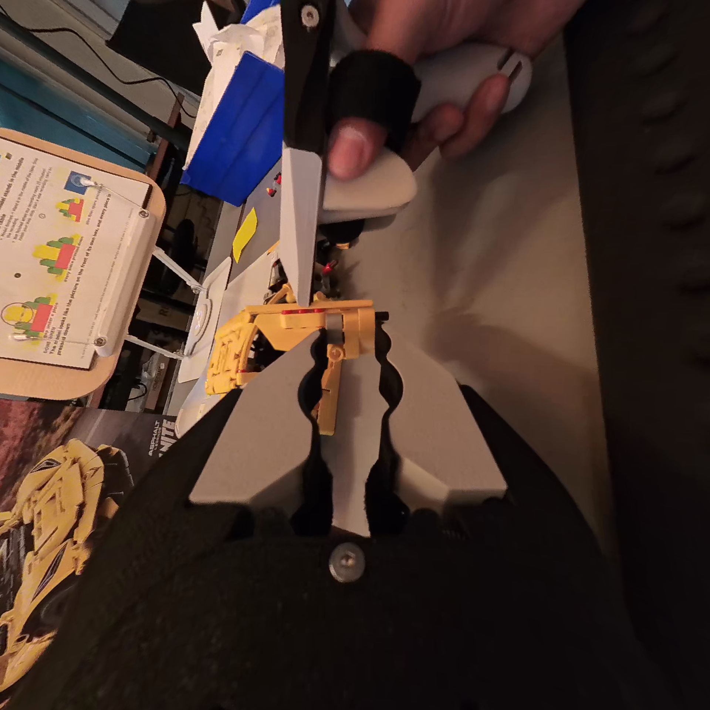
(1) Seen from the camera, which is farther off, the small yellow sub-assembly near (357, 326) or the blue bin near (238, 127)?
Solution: It would be the blue bin.
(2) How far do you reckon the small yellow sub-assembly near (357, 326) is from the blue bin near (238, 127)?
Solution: It comes to 0.452 meters.
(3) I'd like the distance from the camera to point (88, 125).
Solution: It's roughly 3.373 meters from the lens.
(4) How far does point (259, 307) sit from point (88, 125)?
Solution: Straight line: 5.079 meters.
